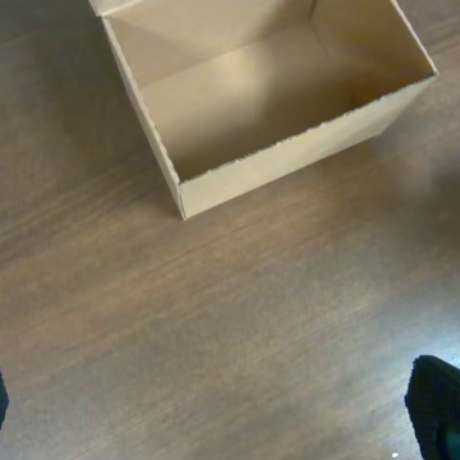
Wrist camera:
If the end effector should aim straight at the box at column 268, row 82, what in-plane move is needed?
right: 5.3cm; up: 2.7cm
What is the depth gap between the gripper fingertips and the box, along the approach direction only?
33.2cm
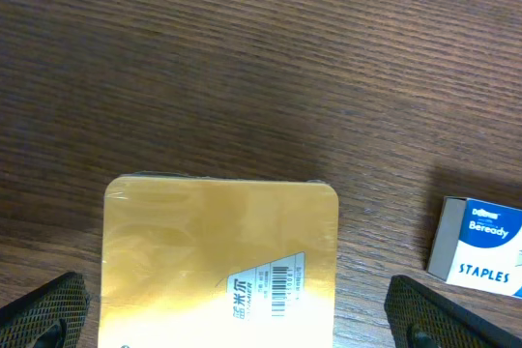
If the end effector should aim straight at the box at column 490, row 247, what in-plane move is needed?
right: 8.8cm; up: 0.3cm
What is the depth gap between the gripper fingertips and the box at column 490, row 247, along the approach direction only?
1.6cm
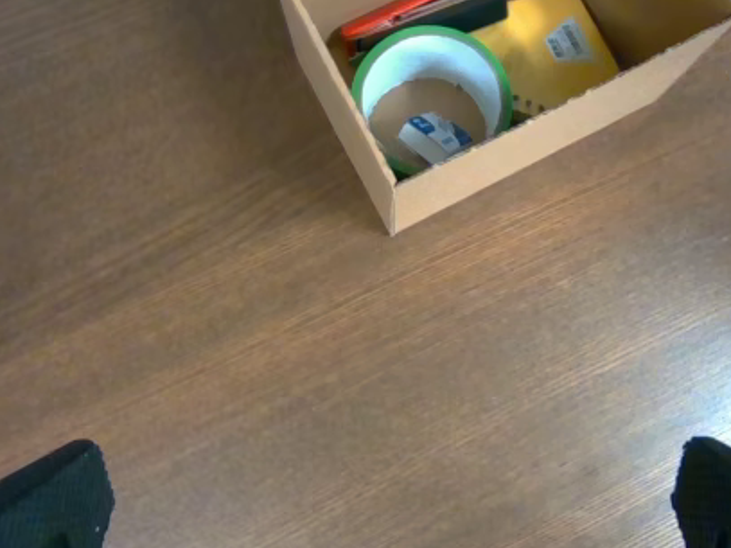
If the end effector should aim straight at the yellow notepad, what in-plane move is needed?
right: 9.2cm; up: 3.4cm
What is the depth gap between the gripper fingertips and the yellow notepad, along the approach direction only?
31.2cm
